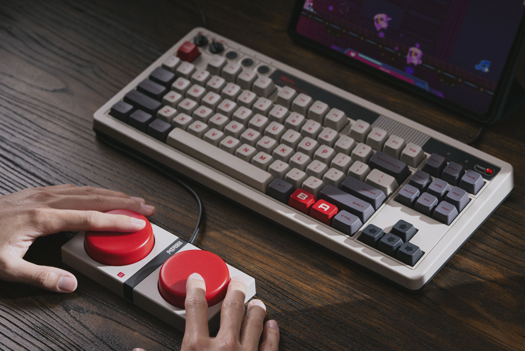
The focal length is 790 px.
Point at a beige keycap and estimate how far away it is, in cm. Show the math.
Location: (381, 181)
Endpoints: (368, 174), (396, 188)
Apparent size = √((396 - 368)² + (188 - 174)²) = 31 px
True size ≈ 2.8 cm
Depth = focal length · true size / apparent size = 790 · 2.8 / 31 = 71.4 cm
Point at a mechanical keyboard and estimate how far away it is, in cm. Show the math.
Location: (307, 157)
Endpoints: (128, 84), (481, 223)
Apparent size = √((481 - 128)² + (223 - 84)²) = 379 px
True size ≈ 35.2 cm
Depth = focal length · true size / apparent size = 790 · 35.2 / 379 = 73.4 cm
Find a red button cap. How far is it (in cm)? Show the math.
Location: (189, 267)
Endpoints: (158, 280), (229, 272)
Apparent size = √((229 - 158)² + (280 - 272)²) = 71 px
True size ≈ 5.8 cm
Depth = focal length · true size / apparent size = 790 · 5.8 / 71 = 64.5 cm
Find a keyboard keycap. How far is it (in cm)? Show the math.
Location: (220, 160)
Endpoints: (169, 133), (268, 184)
Apparent size = √((268 - 169)² + (184 - 133)²) = 111 px
True size ≈ 10.3 cm
Depth = focal length · true size / apparent size = 790 · 10.3 / 111 = 73.3 cm
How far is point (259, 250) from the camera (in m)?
0.704
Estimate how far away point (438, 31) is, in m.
0.778
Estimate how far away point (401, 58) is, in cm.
81.1
